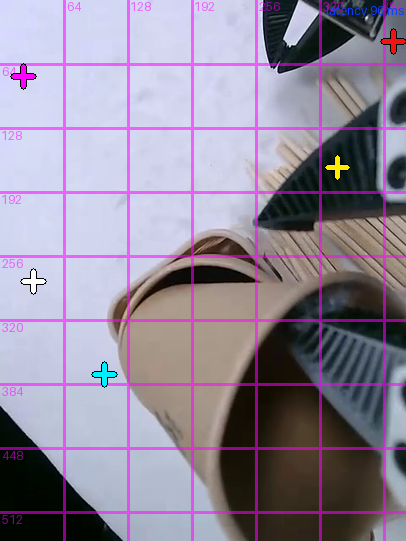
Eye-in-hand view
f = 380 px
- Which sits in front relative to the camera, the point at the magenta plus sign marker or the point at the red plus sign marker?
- The point at the red plus sign marker
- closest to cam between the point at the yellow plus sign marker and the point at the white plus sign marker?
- The point at the yellow plus sign marker
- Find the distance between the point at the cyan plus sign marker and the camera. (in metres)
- 0.360 m
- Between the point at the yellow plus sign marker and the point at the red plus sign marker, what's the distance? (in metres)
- 0.252 m
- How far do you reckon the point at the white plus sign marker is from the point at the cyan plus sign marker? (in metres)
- 0.109 m
